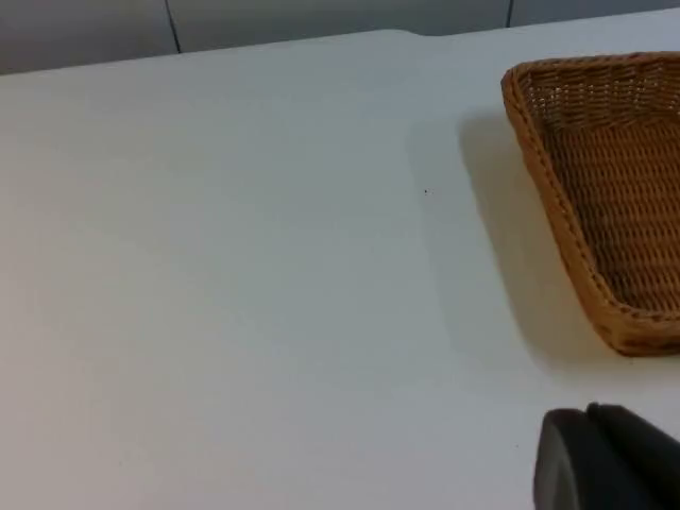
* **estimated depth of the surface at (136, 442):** 43 cm
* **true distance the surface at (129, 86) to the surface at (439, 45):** 34 cm
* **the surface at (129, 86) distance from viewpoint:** 70 cm
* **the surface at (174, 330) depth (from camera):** 49 cm
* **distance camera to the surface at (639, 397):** 44 cm
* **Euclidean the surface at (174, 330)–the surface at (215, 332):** 3 cm
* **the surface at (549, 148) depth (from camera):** 60 cm
